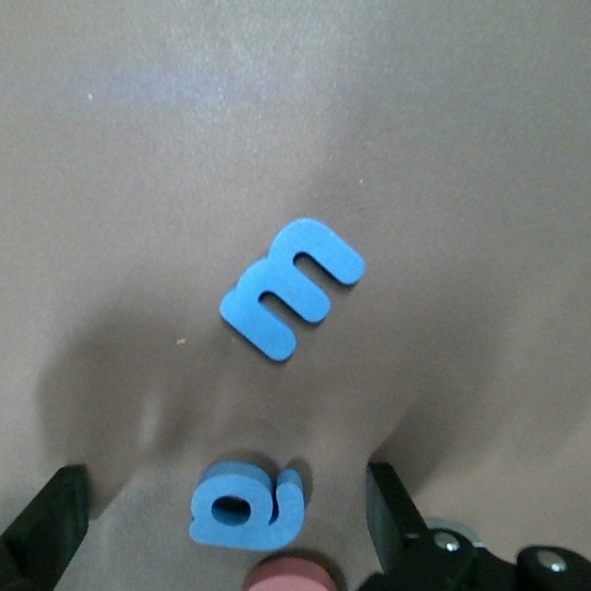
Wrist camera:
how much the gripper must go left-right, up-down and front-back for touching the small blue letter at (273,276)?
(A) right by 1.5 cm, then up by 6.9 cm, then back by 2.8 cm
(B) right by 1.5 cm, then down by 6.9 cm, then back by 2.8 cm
(A) right by 1.5 cm, then up by 6.9 cm, then back by 2.8 cm
